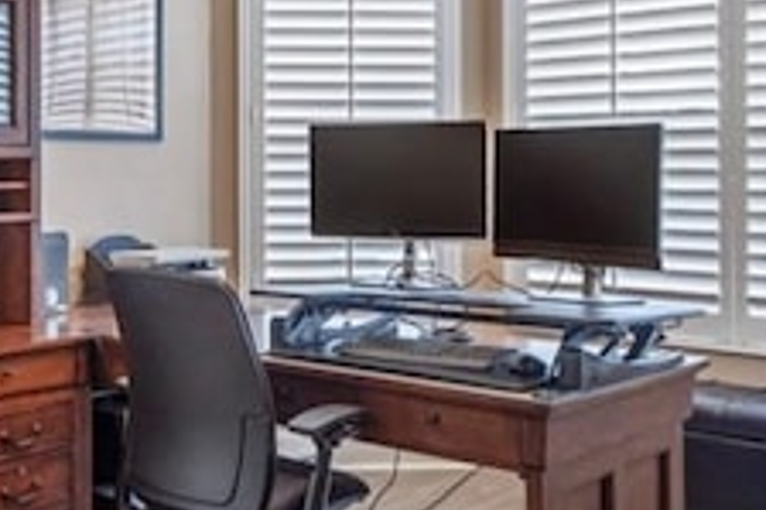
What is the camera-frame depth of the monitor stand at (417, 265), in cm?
338.1
